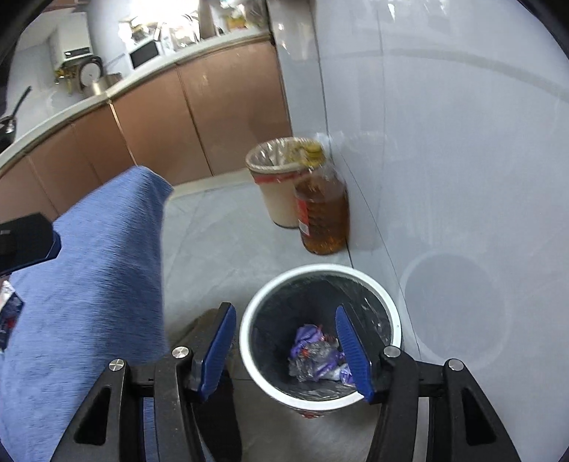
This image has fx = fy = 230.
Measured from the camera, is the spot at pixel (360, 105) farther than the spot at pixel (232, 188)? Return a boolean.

false

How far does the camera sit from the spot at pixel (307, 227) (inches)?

27.7 inches

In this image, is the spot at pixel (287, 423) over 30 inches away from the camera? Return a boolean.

false

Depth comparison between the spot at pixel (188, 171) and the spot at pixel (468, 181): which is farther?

the spot at pixel (188, 171)

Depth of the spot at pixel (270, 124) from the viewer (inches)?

38.9 inches

